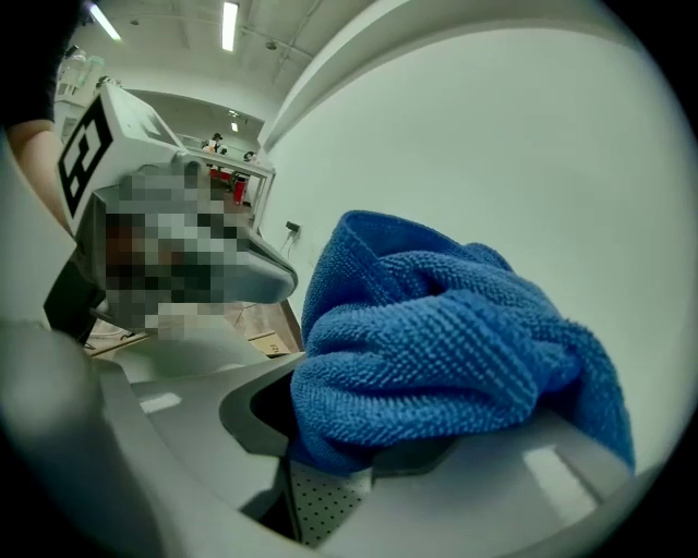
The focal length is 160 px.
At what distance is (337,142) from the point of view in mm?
629

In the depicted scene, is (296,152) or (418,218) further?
(296,152)

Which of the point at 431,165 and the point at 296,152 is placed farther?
the point at 296,152

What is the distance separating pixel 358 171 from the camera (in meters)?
0.491

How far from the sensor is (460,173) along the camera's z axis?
10.16 inches

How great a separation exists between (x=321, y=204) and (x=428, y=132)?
463mm

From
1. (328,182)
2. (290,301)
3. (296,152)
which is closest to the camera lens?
(328,182)

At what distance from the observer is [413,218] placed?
33.5 centimetres

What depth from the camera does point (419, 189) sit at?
0.327 m

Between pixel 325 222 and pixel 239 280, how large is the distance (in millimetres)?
551

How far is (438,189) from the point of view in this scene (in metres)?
0.293

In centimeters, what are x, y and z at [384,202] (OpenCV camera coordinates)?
(8.9, -19.1, 39.8)

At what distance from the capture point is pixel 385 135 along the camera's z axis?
0.415m

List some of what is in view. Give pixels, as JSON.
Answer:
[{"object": "cloth", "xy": [436, 349]}]

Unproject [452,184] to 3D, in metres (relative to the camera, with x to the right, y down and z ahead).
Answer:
(0.203, -0.183, 0.273)

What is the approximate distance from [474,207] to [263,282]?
0.338 meters

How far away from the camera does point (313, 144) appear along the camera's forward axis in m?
0.859

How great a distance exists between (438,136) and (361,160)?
0.882 ft
